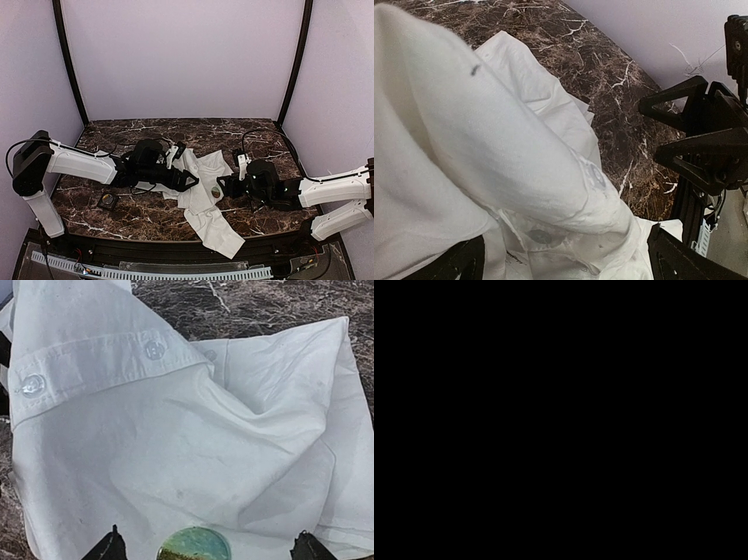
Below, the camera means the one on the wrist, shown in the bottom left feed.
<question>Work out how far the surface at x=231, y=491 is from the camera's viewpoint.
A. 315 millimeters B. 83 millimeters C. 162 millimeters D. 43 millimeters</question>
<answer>C.</answer>
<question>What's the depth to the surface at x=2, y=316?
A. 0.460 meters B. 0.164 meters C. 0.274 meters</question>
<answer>A.</answer>
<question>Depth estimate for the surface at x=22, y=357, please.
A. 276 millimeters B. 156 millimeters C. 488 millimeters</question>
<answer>B.</answer>
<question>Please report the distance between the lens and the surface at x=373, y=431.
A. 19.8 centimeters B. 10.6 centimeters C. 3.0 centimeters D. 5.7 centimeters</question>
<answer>A.</answer>
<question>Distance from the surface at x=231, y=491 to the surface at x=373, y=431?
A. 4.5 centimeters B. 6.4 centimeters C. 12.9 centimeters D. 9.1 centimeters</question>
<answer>C.</answer>
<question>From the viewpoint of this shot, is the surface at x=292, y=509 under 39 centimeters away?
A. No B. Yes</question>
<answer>B.</answer>
